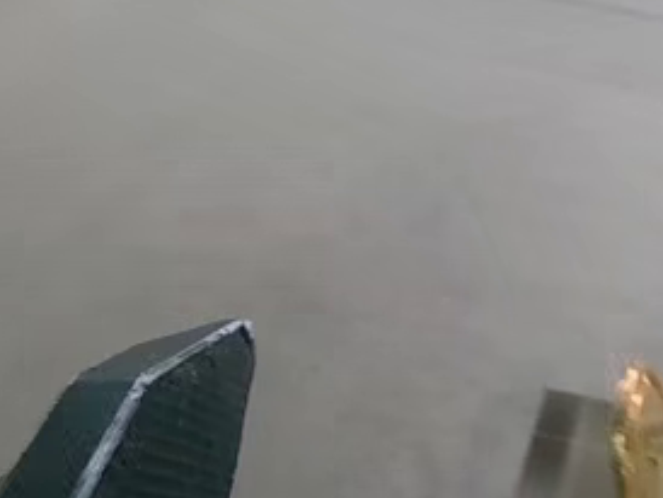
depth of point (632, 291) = 17 cm
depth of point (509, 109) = 21 cm
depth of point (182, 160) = 21 cm
